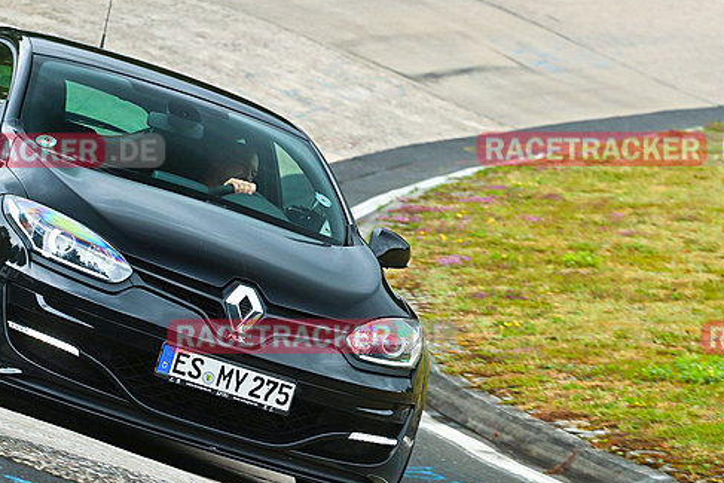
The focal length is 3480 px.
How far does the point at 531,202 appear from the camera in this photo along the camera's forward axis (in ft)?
93.7

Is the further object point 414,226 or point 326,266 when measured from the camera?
point 414,226

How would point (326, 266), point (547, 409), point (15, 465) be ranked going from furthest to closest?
point (547, 409)
point (326, 266)
point (15, 465)

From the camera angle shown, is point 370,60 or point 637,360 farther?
point 370,60

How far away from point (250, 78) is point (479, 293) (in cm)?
1166

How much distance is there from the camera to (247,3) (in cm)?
3885

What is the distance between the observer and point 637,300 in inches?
884

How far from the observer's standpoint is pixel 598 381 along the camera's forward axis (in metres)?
18.8

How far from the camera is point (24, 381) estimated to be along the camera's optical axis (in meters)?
12.8

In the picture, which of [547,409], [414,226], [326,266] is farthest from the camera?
[414,226]

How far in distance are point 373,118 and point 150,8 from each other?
14.0ft

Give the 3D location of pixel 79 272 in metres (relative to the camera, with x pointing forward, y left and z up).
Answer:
(12.73, 1.03, -0.11)

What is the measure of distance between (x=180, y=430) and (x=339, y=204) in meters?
3.20

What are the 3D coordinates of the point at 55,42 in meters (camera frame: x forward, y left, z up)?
(16.30, 1.44, 0.93)

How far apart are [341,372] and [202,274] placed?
0.67 meters

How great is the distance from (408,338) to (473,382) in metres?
4.86

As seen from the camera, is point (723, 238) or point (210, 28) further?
point (210, 28)

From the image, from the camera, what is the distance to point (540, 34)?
134 feet

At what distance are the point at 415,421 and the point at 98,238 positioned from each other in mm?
1672

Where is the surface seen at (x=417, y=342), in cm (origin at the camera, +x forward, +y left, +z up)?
(1392, -22, -40)

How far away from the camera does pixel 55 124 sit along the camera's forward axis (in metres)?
14.7

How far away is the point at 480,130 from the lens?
34.2m

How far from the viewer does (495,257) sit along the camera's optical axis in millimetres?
24473
